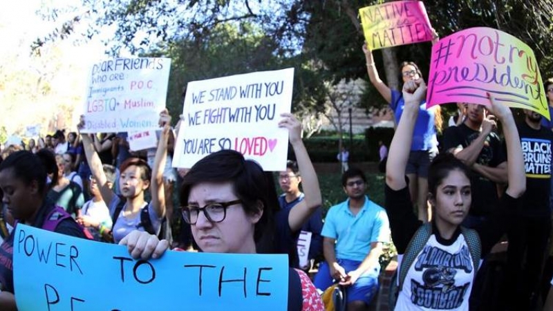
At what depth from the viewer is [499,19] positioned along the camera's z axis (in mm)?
8945

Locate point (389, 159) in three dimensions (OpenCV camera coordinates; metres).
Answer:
(0.56, 0.02, 3.18)

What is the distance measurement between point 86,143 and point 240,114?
147cm

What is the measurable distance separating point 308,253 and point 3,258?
10.3ft

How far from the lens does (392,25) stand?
20.1 feet

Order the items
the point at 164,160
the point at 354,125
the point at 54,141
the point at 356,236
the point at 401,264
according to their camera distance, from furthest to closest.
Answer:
the point at 354,125
the point at 54,141
the point at 356,236
the point at 164,160
the point at 401,264

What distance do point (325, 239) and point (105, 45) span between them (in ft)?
24.3

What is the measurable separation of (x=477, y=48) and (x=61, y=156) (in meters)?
7.33

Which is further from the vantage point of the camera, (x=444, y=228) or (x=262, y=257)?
(x=444, y=228)

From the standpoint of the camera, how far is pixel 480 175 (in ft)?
17.1

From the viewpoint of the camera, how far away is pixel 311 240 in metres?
5.68

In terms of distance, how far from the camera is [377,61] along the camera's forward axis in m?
16.4

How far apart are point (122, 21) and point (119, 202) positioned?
7.16 meters

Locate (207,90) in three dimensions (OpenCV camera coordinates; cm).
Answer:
(-53, -49, 491)

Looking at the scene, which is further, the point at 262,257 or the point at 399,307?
the point at 399,307

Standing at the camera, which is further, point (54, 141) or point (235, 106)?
point (54, 141)

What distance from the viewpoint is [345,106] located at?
43.1m

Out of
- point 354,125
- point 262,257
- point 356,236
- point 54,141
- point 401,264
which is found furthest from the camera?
point 354,125

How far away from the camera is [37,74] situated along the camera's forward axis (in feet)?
133

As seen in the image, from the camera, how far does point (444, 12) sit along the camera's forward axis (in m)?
9.88

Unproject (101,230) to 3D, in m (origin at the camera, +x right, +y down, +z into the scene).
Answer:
(-1.58, 0.68, 5.84)

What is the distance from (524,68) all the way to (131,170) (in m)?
2.84

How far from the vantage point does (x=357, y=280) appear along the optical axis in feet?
17.8
